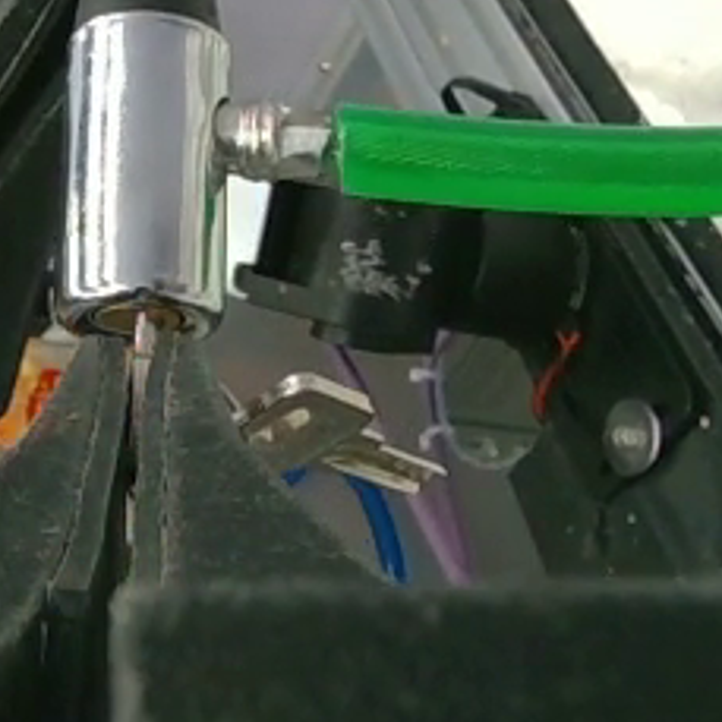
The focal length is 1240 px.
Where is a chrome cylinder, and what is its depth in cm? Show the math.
Position in the image: (146, 74)
Edges: (66, 173), (217, 175)
Size in pixels = √((217 − 66)² + (175 − 173)²) = 151 px
Real size ≈ 1.9 cm
Distance = focal length × real size ÷ size in pixels = 1240 × 1.9 ÷ 151 = 15.6 cm
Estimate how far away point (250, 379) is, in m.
0.821
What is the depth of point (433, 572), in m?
0.599
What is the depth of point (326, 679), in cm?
3.2
